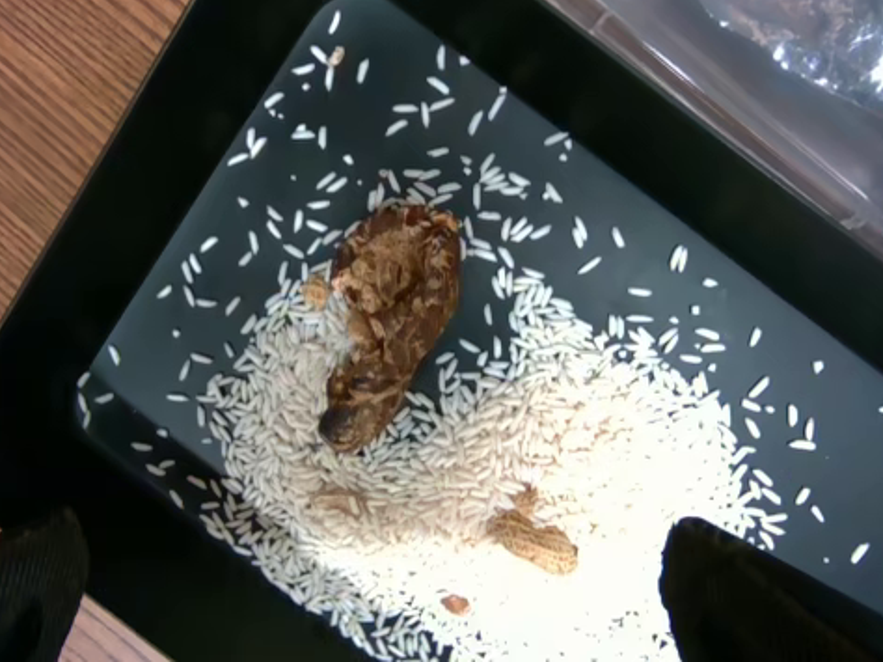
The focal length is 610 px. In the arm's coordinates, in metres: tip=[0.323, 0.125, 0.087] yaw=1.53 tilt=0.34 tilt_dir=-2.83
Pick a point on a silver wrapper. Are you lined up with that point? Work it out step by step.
Silver wrapper: at (878, 43)
Spot straight below the gripper: (407, 402)
Error right in the image ≈ 0.101 m
Error up in the image ≈ 0.090 m
Image right, in the arm's axes = (cos(yaw), sin(yaw)) = (cos(1.53), sin(1.53)) = (0.041, 0.999)
Image up, in the arm's axes = (-sin(yaw), cos(yaw)) = (-0.999, 0.041)
Move = error right × image right + error up × image up = 0.101 × (0.041, 0.999) + 0.090 × (-0.999, 0.041) = (-0.086, 0.105) m
New position = tip + move = (0.323, 0.125) + (-0.086, 0.105) = (0.237, 0.230) m
Length of the move = √((-0.086)² + 0.105²) = 0.136 m
Lined up (within 0.02 m)? 0.136 ≥ 0.02, so no
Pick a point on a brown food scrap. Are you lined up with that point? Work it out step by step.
Brown food scrap: at (401, 250)
Spot straight below the gripper: (407, 402)
Error right in the image ≈ -0.001 m
Error up in the image ≈ 0.045 m
Image right, in the arm's axes = (cos(yaw), sin(yaw)) = (cos(1.53), sin(1.53)) = (0.041, 0.999)
Image up, in the arm's axes = (-sin(yaw), cos(yaw)) = (-0.999, 0.041)
Move = error right × image right + error up × image up = -0.001 × (0.041, 0.999) + 0.045 × (-0.999, 0.041) = (-0.045, 0.001) m
New position = tip + move = (0.323, 0.125) + (-0.045, 0.001) = (0.278, 0.126) m
Length of the move = √((-0.045)² + 0.001²) = 0.045 m
Lined up (within 0.02 m)? 0.045 ≥ 0.02, so no
